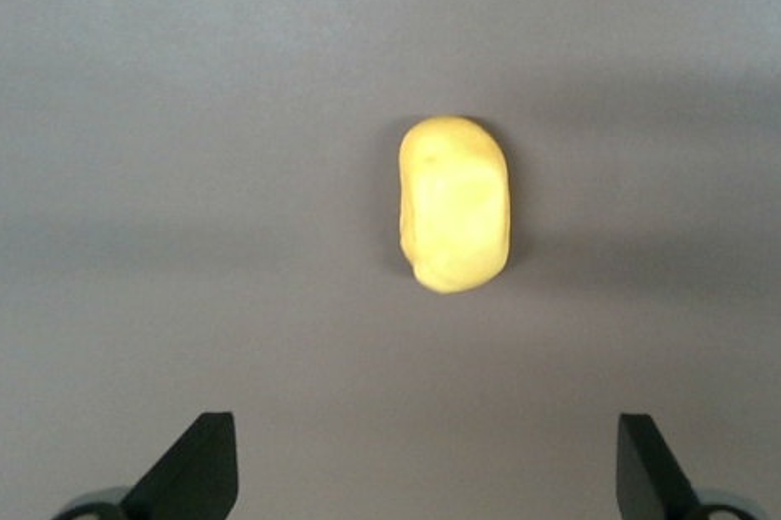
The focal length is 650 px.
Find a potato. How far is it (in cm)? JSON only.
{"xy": [457, 206], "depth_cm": 32.0}
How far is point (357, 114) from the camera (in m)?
0.35
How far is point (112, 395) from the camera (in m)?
0.40
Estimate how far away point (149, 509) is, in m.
0.11
